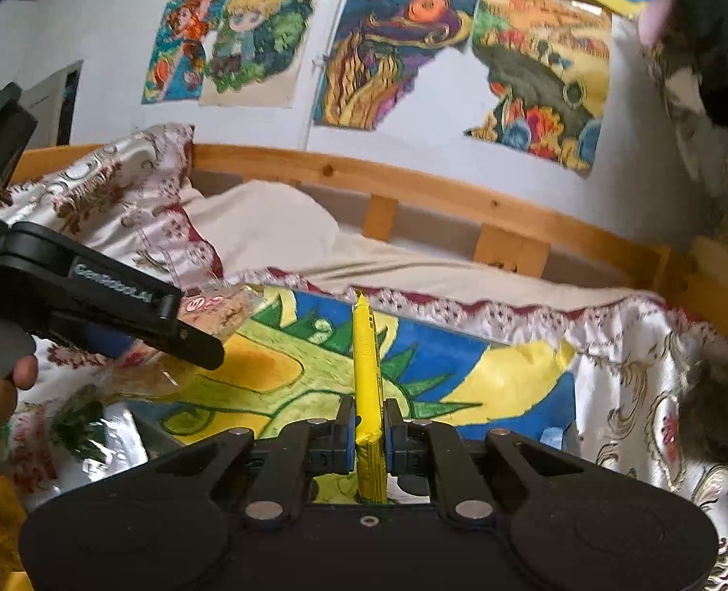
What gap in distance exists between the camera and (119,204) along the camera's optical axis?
46.9 centimetres

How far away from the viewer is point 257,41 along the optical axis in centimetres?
61.1

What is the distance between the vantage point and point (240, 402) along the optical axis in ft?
0.887

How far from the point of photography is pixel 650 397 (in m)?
0.220

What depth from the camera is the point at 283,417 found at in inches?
10.18

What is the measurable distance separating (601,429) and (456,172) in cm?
47.8

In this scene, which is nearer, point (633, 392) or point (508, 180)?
point (633, 392)

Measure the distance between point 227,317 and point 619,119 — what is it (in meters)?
0.680

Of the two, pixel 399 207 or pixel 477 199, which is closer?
pixel 477 199

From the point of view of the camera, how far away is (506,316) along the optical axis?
1.355 ft

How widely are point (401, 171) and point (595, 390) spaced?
16.94 inches

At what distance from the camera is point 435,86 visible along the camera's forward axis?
1.819 ft

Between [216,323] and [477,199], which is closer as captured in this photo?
[216,323]

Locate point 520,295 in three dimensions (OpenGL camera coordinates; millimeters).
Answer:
(209, 3, -448)

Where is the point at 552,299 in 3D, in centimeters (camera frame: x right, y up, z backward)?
(25.4, -0.2, -43.7)

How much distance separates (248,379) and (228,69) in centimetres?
70.9

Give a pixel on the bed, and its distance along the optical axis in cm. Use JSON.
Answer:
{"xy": [629, 374], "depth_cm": 28.1}

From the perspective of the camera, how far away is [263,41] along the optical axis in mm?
607
